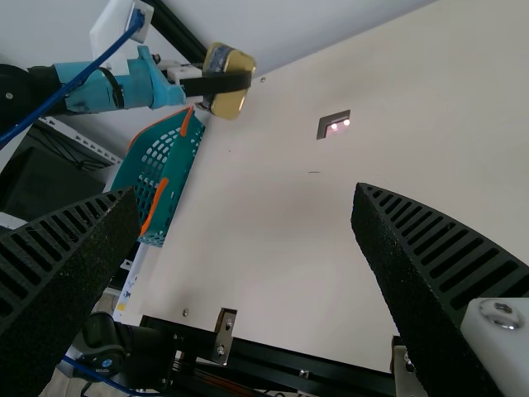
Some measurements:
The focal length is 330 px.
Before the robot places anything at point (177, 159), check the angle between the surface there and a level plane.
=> 86 degrees
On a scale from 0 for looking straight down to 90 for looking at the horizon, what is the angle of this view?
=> 48 degrees
